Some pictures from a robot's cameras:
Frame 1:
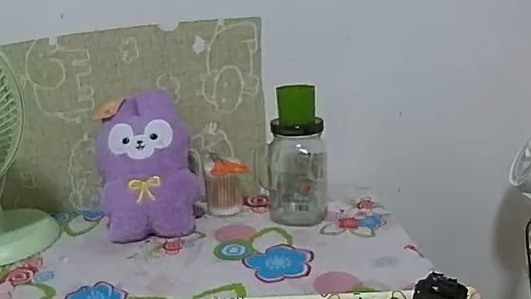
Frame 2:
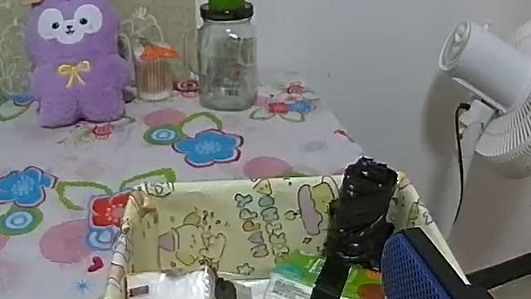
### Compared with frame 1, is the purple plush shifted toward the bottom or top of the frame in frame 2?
top

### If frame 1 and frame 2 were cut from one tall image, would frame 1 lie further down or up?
up

